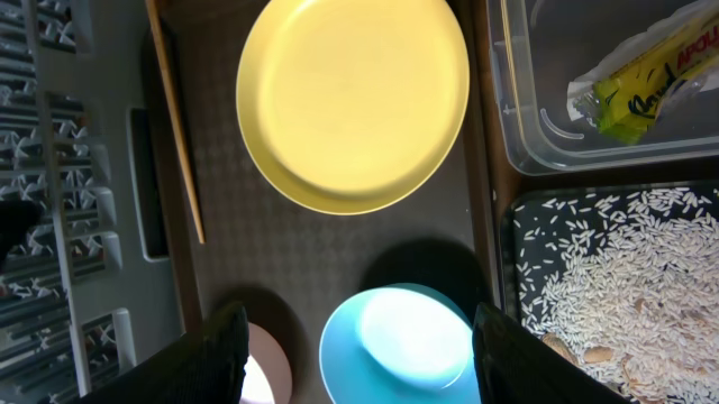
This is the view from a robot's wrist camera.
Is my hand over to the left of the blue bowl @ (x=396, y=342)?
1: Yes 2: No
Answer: 1: Yes
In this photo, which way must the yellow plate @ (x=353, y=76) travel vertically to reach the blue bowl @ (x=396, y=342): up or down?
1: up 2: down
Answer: 2: down
